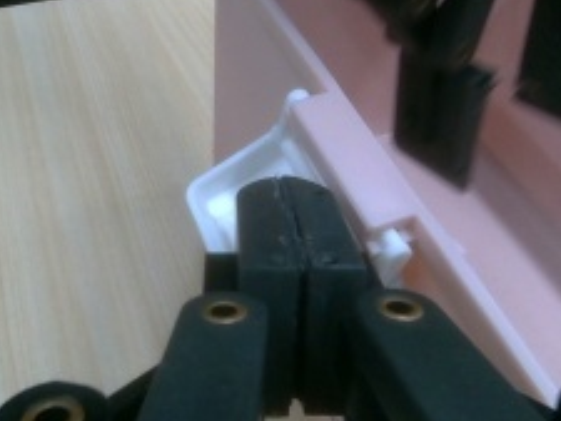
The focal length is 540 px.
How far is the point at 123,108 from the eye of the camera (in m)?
0.274

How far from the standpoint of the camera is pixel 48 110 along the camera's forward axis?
0.267 metres

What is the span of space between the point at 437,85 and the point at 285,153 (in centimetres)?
6.5

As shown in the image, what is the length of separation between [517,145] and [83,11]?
0.841ft

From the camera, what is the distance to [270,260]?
76 millimetres

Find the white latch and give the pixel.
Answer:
(240, 180)

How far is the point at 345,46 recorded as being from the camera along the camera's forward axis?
225 mm

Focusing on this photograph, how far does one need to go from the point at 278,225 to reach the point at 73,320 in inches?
5.95

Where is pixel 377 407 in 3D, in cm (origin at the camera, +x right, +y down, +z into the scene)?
(1.2, 2.4, 6.8)

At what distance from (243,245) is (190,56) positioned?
0.249 metres

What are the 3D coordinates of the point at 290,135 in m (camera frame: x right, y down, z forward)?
(0.002, -0.013, 0.094)

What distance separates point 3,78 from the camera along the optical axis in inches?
10.88

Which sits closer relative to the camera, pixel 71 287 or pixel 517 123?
pixel 71 287

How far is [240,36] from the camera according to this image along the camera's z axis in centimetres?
13.7

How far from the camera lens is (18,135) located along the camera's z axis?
254 mm

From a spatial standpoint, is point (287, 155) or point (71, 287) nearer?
point (287, 155)

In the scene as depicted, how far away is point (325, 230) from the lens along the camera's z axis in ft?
0.265

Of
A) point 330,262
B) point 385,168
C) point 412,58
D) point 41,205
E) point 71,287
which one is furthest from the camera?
point 41,205
